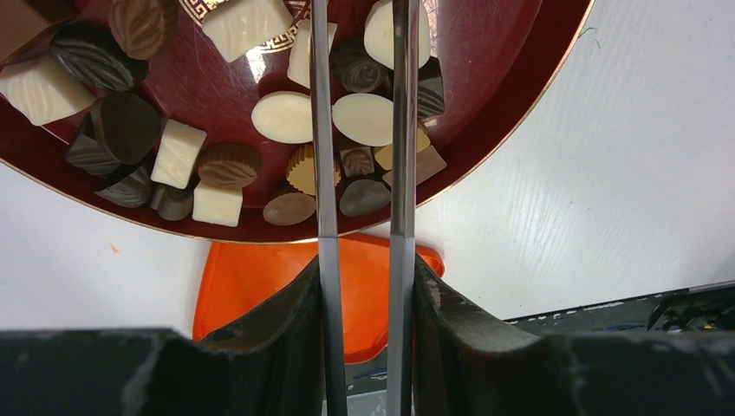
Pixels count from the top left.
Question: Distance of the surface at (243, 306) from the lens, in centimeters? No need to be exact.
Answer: about 33 centimeters

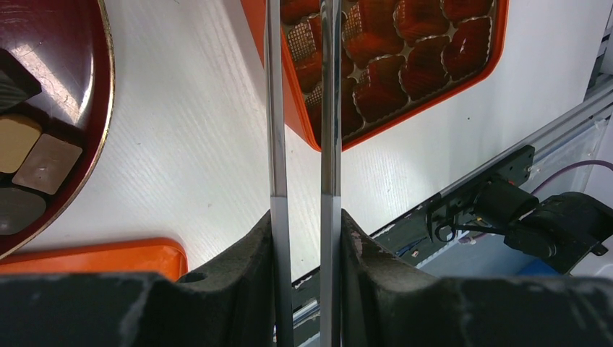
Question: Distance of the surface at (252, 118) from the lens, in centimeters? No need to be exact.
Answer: about 25 centimeters

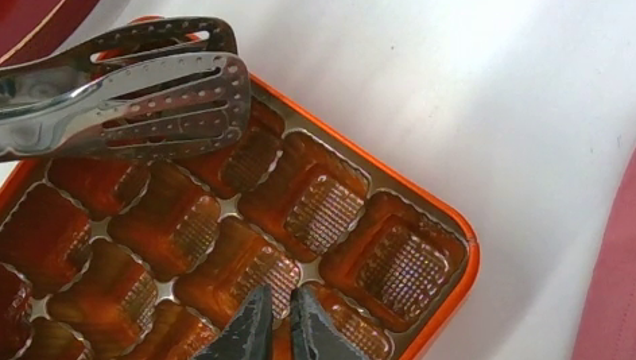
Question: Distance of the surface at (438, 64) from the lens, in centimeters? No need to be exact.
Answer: about 28 centimeters

